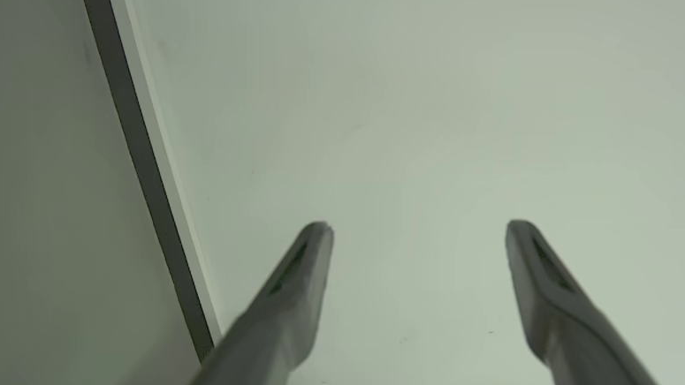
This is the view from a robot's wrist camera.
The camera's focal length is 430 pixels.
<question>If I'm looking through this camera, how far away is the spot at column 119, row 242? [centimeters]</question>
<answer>73.3 centimeters.</answer>
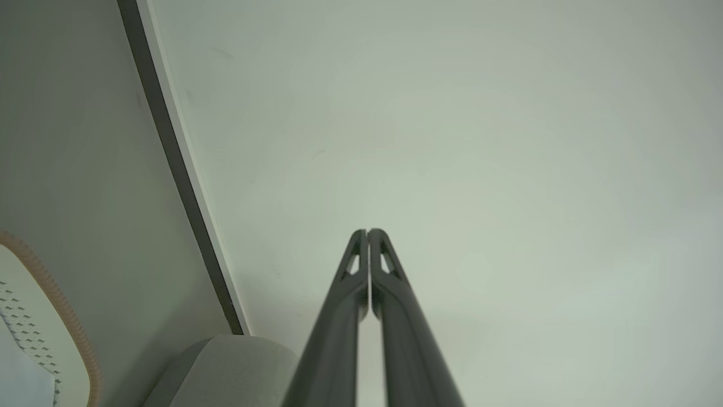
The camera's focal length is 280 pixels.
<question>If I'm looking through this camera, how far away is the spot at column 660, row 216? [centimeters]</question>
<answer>66.0 centimeters.</answer>
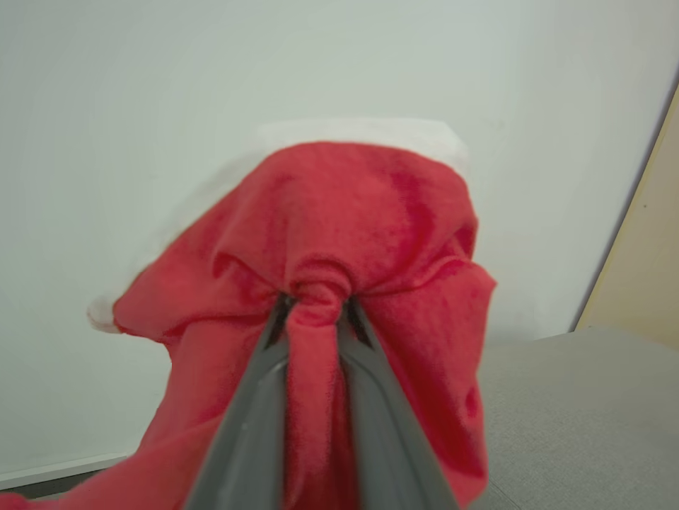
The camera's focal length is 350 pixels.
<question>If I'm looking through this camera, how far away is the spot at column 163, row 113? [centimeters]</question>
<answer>50.2 centimeters.</answer>
